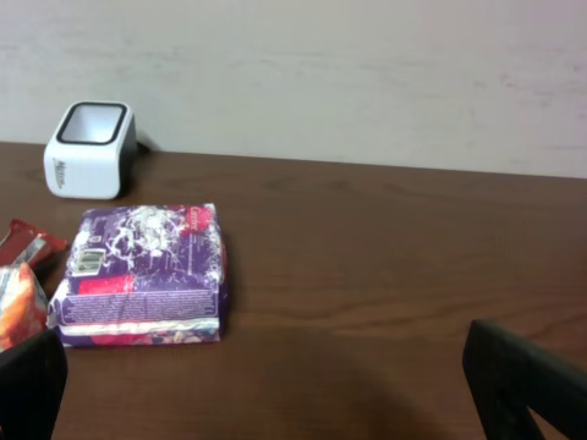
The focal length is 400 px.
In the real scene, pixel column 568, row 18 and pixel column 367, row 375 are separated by 20.6 inches, point to point.
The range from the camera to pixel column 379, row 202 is 20.4 inches.
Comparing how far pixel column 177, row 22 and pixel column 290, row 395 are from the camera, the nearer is pixel column 290, row 395.
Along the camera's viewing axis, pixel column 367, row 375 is 11.4 inches out.
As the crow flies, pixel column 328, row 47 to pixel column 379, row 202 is 8.5 inches.
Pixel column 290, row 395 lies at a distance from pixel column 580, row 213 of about 18.8 inches.
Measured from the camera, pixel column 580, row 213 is 21.4 inches away.
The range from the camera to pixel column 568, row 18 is 20.7 inches.
